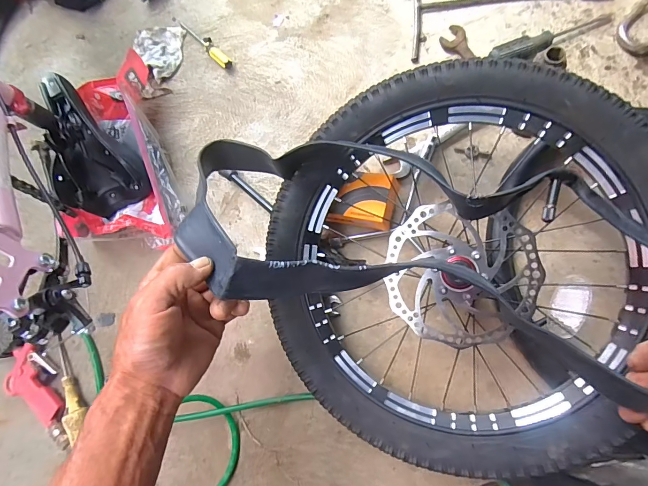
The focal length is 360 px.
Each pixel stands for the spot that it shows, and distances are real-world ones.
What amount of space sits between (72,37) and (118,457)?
0.835 meters

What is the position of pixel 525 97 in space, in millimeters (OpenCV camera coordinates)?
(208, -151, 375)

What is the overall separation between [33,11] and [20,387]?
2.549 feet

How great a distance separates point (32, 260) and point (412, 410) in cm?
40.5

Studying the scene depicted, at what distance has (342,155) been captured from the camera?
0.429m

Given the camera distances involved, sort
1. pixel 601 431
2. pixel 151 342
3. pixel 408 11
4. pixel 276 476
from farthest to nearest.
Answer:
pixel 408 11 > pixel 276 476 > pixel 601 431 > pixel 151 342

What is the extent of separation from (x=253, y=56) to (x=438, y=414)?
0.619 m

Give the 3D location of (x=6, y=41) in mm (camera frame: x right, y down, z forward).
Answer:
(-704, -447, 802)

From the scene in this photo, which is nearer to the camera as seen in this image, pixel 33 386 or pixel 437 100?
pixel 437 100

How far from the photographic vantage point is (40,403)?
529 mm

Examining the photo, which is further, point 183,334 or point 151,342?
point 183,334

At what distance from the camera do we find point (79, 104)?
0.602 metres

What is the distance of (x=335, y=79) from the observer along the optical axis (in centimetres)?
58.8

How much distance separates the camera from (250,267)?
0.962 feet

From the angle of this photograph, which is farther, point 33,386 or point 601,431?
point 33,386

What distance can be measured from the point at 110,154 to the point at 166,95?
161 millimetres

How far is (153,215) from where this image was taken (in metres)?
0.587

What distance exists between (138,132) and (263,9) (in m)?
0.325

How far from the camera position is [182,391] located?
0.294m

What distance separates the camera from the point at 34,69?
0.746 metres

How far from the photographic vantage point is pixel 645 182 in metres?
0.349

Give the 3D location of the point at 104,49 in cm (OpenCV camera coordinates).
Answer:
(-43.2, -38.2, 71.2)

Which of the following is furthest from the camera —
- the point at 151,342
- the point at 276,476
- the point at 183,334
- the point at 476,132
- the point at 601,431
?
the point at 476,132
